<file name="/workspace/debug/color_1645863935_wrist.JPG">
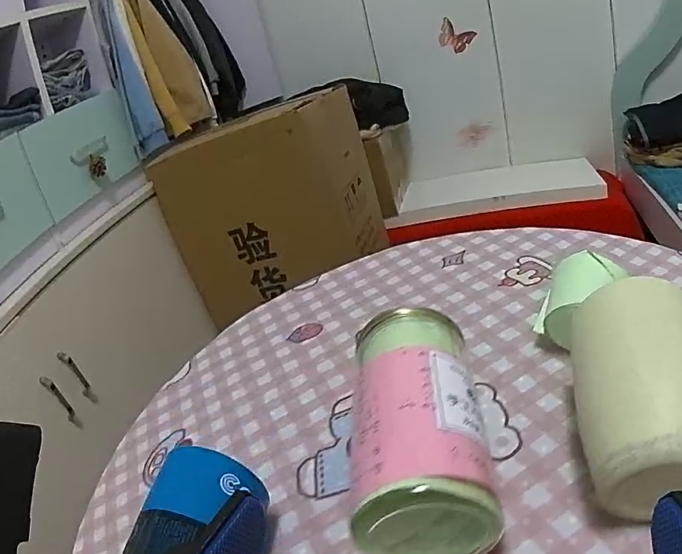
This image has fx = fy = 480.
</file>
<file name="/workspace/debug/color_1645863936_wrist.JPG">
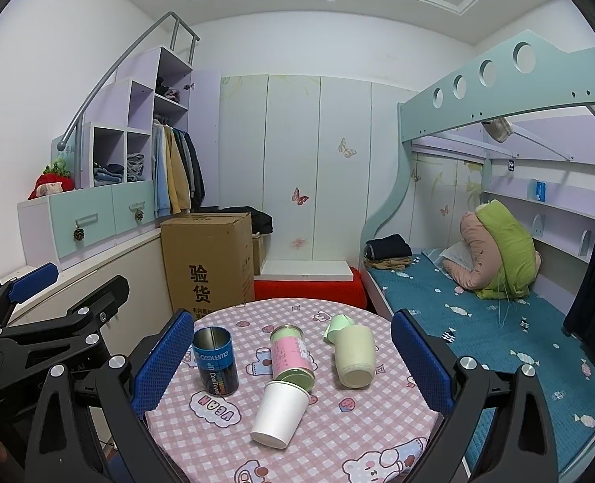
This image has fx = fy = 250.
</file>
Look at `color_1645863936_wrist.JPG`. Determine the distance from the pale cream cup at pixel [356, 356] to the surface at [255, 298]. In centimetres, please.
128.4 cm
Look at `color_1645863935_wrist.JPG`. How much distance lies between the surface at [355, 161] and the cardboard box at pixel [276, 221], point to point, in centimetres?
26.9 cm
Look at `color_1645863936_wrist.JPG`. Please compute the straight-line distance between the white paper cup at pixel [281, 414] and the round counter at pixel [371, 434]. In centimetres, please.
14.5 cm
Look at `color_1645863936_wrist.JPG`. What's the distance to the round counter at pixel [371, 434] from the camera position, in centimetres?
27.3 cm
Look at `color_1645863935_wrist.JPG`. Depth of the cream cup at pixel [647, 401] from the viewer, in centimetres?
16.1 cm
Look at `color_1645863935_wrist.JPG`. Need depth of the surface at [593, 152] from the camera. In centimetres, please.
150.9 cm
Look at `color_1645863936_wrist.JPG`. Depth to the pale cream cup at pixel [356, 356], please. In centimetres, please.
37.5 cm
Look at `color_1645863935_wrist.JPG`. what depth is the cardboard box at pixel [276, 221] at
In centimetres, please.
110.1 cm
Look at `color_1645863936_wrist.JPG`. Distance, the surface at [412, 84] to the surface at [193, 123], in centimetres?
180.0 cm
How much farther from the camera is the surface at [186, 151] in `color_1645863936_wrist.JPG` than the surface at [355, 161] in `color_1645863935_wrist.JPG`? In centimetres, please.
26.1 cm
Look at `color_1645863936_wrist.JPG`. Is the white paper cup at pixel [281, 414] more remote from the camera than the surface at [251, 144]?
no
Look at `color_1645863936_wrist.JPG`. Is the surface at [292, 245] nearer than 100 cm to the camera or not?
no
